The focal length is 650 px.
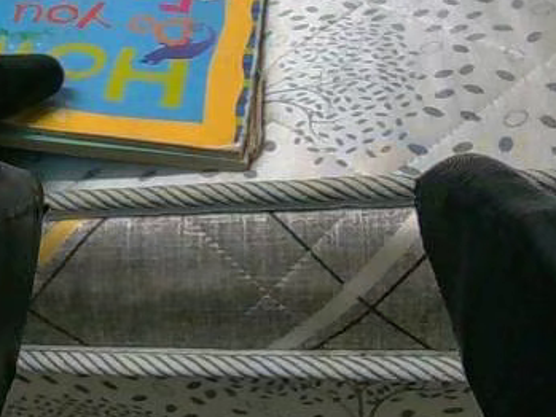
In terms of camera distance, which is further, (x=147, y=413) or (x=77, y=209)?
(x=147, y=413)

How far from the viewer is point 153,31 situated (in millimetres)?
333

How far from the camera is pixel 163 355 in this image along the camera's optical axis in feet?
0.93

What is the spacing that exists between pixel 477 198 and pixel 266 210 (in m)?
0.18

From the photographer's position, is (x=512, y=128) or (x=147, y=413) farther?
(x=147, y=413)

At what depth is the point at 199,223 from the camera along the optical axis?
0.863 feet

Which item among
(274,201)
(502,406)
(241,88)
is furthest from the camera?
(241,88)

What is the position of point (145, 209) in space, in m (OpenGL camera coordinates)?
(-0.055, 0.000, -0.267)

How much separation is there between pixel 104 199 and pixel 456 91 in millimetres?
159

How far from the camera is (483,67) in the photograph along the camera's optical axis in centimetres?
29.9

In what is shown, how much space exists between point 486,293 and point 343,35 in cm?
26.6

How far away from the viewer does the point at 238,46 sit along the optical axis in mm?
328

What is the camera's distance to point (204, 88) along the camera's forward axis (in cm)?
30.2

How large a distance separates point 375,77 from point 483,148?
63 millimetres

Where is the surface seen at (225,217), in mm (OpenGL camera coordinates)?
(-21, -3, -263)

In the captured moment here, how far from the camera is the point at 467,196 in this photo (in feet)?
0.29

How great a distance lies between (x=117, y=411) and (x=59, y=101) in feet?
0.51

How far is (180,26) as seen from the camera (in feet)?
1.11

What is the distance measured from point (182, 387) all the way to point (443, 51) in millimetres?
197

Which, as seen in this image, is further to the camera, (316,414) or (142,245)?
(316,414)

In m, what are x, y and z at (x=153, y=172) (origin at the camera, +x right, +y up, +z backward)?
(-0.055, 0.016, -0.283)

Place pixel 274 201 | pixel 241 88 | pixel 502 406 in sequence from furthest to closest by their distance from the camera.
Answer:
pixel 241 88 → pixel 274 201 → pixel 502 406

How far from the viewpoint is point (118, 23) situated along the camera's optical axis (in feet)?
1.10
